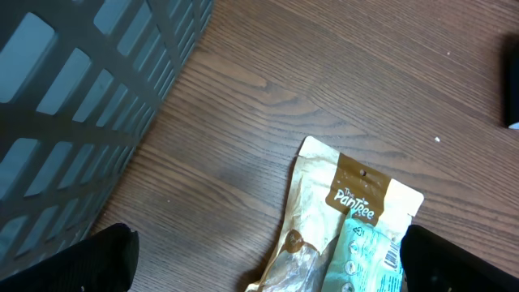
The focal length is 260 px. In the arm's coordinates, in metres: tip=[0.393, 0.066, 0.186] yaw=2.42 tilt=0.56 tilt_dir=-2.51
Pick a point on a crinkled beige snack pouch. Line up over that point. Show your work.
Crinkled beige snack pouch: at (337, 186)
Going straight down, the gripper lands at: (236, 193)
Offset right in the picture ~ 0.107 m
Offset up in the picture ~ 0.009 m
Picture right, in the arm's axes = (cos(yaw), sin(yaw)) = (cos(2.42), sin(2.42)) = (-0.751, 0.661)
Picture up, in the arm's axes = (-sin(yaw), cos(yaw)) = (-0.661, -0.751)
Move = offset right * picture right + offset up * picture up = 0.107 * (-0.751, 0.661) + 0.009 * (-0.661, -0.751) = (-0.086, 0.064) m
Target = tip + move = (0.393, 0.066) + (-0.086, 0.064) = (0.307, 0.130) m
Distance to move = sqrt((-0.086)**2 + 0.064**2) = 0.107 m
Already lined up (within 0.02 m)? 0.107 >= 0.02, so no
